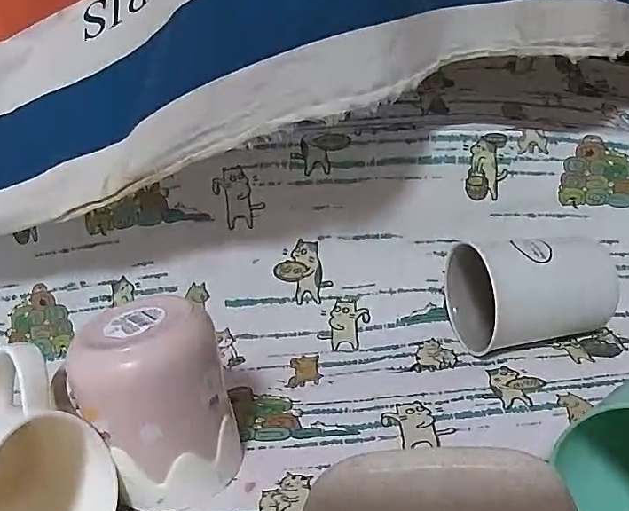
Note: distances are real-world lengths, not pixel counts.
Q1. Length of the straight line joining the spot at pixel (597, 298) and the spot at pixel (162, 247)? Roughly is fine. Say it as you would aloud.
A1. Thirty-four centimetres

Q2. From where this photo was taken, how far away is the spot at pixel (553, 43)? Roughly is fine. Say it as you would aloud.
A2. Thirty-four centimetres

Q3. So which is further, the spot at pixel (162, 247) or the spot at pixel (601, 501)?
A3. The spot at pixel (162, 247)

